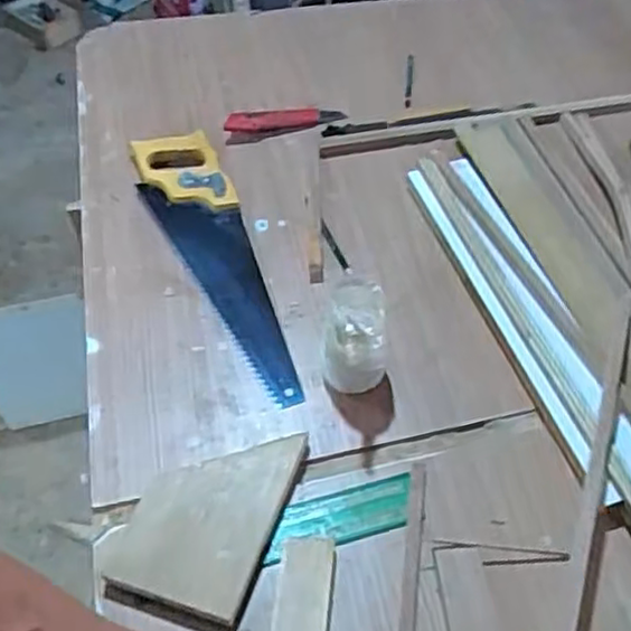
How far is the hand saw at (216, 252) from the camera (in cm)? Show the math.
Edges: (153, 138), (300, 404)
Physical size ≈ 34.2 cm
Size in the image = √((300 − 153)² + (404 − 138)²) = 304 px
Focal length ≈ 760 px
Depth = focal length × physical size ÷ size in the image = 760 × 34.2 ÷ 304 = 85.5 cm
